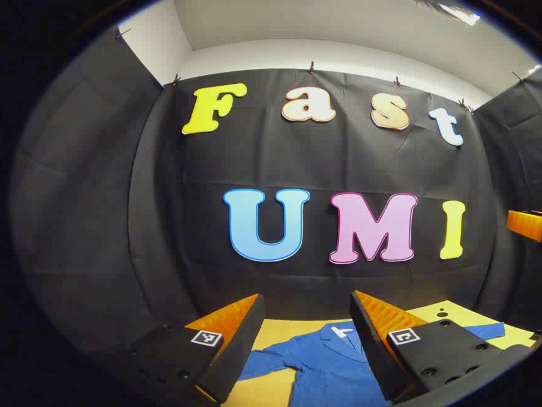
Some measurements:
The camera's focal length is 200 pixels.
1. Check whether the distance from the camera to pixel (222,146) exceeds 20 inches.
yes
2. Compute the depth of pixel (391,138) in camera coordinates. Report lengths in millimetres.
I'd say 740 millimetres.
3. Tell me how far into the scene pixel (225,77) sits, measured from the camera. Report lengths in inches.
Looks like 36.6 inches.
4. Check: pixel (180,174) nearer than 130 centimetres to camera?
yes
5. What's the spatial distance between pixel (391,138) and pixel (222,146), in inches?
Looks like 30.7 inches.
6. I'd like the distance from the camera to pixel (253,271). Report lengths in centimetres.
Close to 77.4 centimetres.
